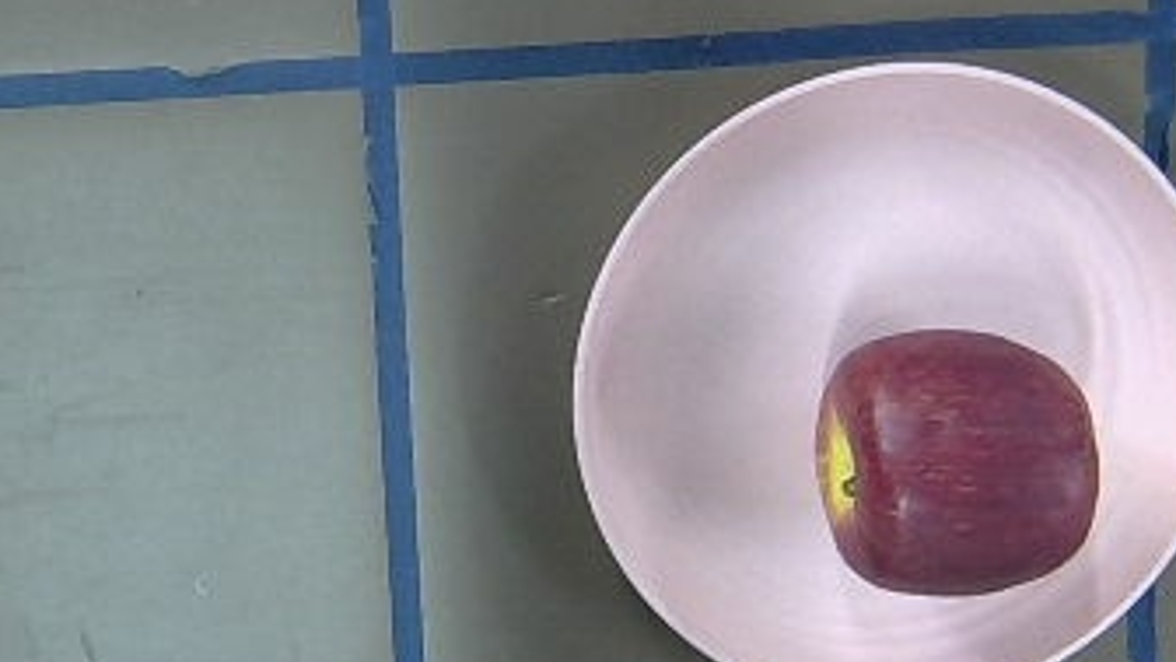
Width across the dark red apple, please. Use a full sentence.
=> The estimated width of the dark red apple is 7.4 centimetres.
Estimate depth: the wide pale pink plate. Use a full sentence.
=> As far as I can tell, the wide pale pink plate is 51.7 centimetres from the camera.
